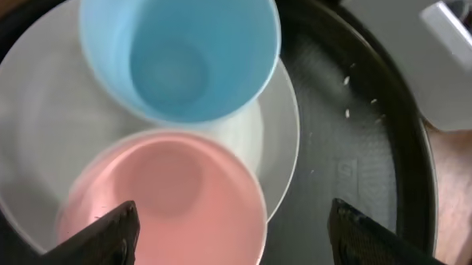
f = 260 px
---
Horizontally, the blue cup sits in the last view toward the left.
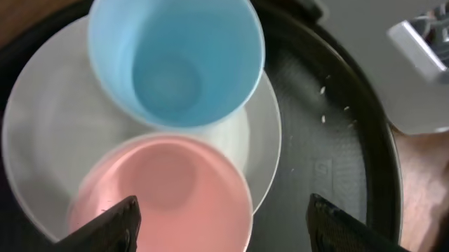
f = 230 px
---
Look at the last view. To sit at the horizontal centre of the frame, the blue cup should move right.
